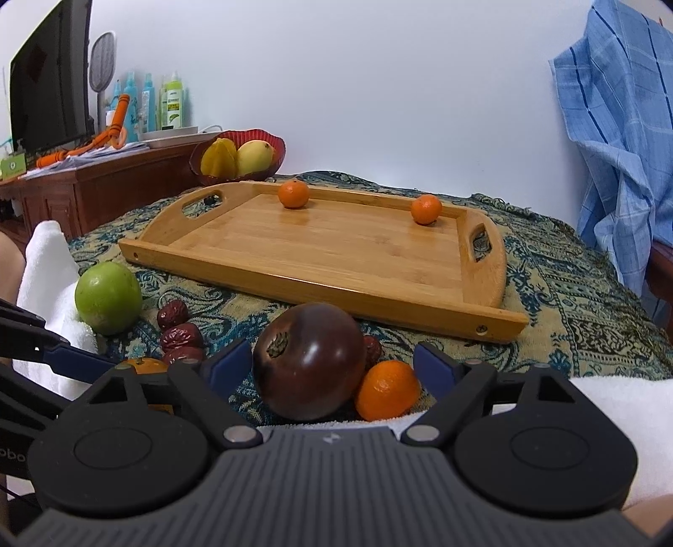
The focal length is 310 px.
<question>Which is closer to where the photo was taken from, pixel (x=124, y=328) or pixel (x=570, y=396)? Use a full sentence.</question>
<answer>For pixel (x=124, y=328) versus pixel (x=570, y=396), closer to the camera is pixel (x=570, y=396).</answer>
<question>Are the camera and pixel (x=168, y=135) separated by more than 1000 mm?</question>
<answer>No</answer>
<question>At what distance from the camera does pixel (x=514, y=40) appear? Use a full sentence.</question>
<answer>Looking through the camera, pixel (x=514, y=40) is about 506 mm away.</answer>
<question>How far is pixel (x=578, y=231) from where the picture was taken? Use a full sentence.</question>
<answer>From the viewpoint of this photo, pixel (x=578, y=231) is 591 mm away.</answer>
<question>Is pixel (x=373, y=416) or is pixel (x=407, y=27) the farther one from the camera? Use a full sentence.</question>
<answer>Of pixel (x=373, y=416) and pixel (x=407, y=27), the one with the larger depth is pixel (x=407, y=27).</answer>
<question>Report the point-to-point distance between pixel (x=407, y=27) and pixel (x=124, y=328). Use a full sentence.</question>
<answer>A straight line from pixel (x=407, y=27) to pixel (x=124, y=328) would be 813 mm long.</answer>
